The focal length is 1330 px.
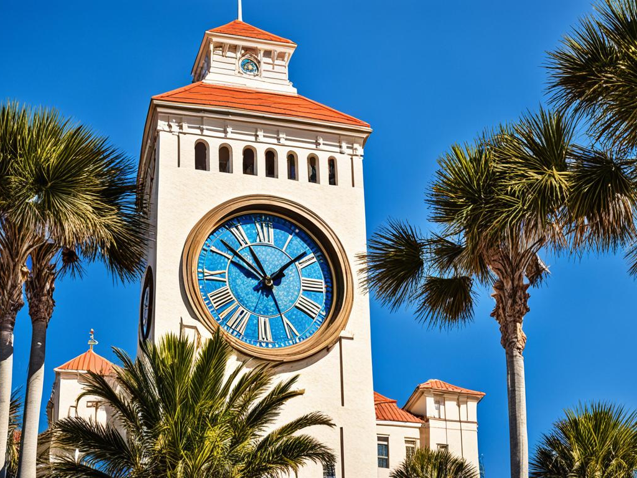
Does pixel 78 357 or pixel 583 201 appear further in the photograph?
pixel 78 357

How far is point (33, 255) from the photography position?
996 inches

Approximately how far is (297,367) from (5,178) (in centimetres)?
1430

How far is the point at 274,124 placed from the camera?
39.2 metres

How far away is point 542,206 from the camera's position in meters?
22.3

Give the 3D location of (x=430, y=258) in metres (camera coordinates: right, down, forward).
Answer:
(2.17, 0.38, 25.59)

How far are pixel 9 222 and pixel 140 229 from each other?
8.94 ft

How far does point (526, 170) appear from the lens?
886 inches

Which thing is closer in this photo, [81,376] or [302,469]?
[81,376]

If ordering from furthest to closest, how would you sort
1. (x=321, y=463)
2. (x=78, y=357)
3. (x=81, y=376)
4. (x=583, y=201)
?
1. (x=78, y=357)
2. (x=321, y=463)
3. (x=81, y=376)
4. (x=583, y=201)

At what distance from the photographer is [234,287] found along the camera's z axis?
36756 mm

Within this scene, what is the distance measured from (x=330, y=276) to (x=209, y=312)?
3874 mm

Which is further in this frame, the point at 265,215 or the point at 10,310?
the point at 265,215

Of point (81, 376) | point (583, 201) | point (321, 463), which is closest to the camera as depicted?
point (583, 201)

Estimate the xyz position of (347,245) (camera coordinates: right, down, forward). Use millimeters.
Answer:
(839, 189, 38467)

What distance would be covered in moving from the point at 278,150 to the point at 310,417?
13182 mm

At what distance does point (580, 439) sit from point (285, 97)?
1693 centimetres

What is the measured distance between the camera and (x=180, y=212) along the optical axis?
122ft

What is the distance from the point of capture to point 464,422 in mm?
48394

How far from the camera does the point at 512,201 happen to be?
22742 mm

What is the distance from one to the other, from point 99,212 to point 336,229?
14299 millimetres

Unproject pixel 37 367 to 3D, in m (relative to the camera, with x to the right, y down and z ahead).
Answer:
(-5.20, 2.38, 24.57)

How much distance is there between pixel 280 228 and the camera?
38.1 meters
